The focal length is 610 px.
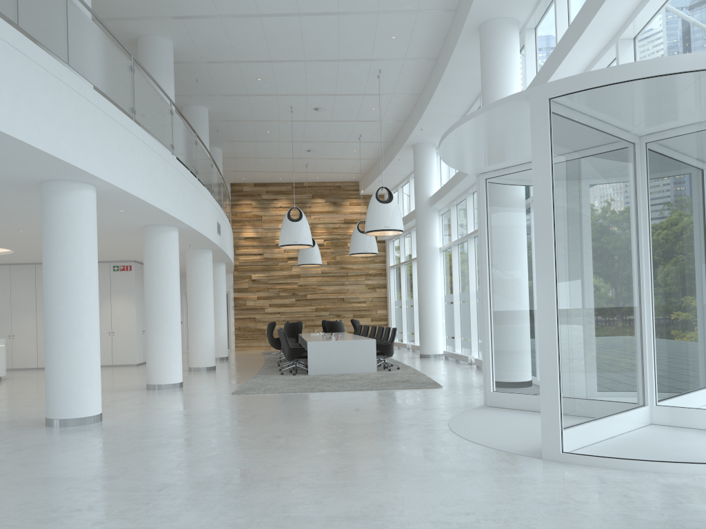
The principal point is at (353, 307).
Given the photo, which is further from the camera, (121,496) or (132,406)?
(132,406)

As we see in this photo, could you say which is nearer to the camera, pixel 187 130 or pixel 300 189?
pixel 187 130

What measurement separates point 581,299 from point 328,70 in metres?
10.2

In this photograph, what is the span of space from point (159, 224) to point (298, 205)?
13.3 metres

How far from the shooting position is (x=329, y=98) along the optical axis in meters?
15.2

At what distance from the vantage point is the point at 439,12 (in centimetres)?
1101

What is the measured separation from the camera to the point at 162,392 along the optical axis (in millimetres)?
10939

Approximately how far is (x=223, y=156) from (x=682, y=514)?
18762 millimetres

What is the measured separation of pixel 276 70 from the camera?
13.4 metres

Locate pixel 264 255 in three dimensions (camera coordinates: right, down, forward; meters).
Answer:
(-3.53, -2.06, 24.38)

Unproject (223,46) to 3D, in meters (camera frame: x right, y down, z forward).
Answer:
(-2.57, -5.17, 12.13)

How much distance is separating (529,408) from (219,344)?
13075mm

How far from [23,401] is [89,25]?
6.26 meters

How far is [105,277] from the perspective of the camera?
17.9 m

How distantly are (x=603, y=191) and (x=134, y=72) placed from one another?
7.14 m

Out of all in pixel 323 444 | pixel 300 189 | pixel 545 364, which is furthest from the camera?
pixel 300 189

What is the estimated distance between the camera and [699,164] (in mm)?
4627

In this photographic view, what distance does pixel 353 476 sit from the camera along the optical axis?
4.86m

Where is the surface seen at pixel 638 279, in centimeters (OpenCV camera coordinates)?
(223, -21, 477)

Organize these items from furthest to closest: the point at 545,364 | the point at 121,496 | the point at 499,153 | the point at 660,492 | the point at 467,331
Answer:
1. the point at 467,331
2. the point at 499,153
3. the point at 545,364
4. the point at 121,496
5. the point at 660,492

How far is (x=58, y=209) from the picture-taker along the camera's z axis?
766cm

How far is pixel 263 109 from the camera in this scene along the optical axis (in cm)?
1589

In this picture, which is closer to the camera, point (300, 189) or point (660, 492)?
point (660, 492)
